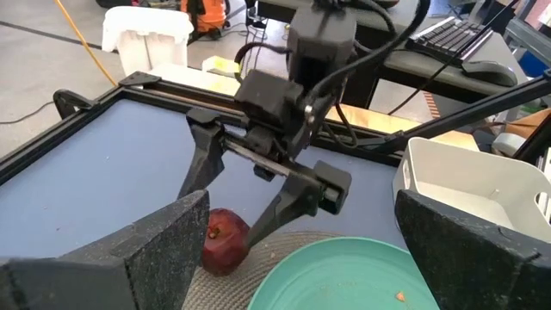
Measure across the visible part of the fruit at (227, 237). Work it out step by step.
True size: about 6.5 cm
Edges: (220, 276), (233, 211)
Apparent size = sqrt((233 - 220)^2 + (276 - 211)^2) = 66 px
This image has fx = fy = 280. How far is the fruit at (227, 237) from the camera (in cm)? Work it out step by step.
Distance from the camera = focal length * true size / apparent size = 280 * 6.5 / 66 = 27.6 cm
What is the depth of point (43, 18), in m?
2.991
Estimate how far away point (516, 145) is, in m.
0.768
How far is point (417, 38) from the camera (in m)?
0.780
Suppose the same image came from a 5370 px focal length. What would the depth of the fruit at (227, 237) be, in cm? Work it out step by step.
Distance from the camera = focal length * true size / apparent size = 5370 * 6.5 / 66 = 528.9 cm
